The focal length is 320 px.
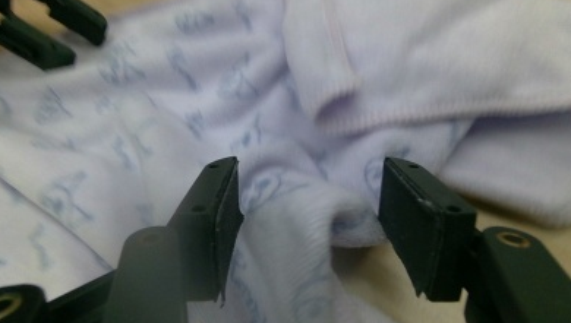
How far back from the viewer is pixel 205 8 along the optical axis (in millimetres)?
215

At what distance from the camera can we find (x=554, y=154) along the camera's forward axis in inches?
5.48

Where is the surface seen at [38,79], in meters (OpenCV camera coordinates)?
(-0.160, -0.053, 0.204)

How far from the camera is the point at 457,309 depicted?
3.82 inches

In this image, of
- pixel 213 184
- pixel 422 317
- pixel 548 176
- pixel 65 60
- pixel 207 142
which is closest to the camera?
pixel 213 184

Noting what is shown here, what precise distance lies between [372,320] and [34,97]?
0.231m

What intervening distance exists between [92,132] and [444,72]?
18.6cm

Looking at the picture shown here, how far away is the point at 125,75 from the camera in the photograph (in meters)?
0.201

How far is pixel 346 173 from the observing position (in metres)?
0.141

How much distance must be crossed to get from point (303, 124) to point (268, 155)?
29 millimetres

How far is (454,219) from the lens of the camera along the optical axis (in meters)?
0.070

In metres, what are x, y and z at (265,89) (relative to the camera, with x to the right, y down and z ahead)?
(-0.012, -0.042, 0.185)

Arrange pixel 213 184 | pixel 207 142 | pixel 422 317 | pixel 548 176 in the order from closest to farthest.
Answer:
1. pixel 213 184
2. pixel 422 317
3. pixel 548 176
4. pixel 207 142

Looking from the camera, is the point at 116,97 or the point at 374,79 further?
the point at 116,97

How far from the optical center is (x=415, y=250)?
8.2cm

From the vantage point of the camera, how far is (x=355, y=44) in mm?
159

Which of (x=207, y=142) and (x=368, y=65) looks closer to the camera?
(x=368, y=65)

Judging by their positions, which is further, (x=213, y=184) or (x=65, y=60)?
(x=65, y=60)

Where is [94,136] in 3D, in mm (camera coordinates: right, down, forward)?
(-109, -14, 179)

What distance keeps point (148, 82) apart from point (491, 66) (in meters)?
0.186

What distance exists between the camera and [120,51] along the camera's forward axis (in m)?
0.214

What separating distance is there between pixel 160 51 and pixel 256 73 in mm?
71

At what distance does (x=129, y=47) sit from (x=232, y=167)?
0.558 ft
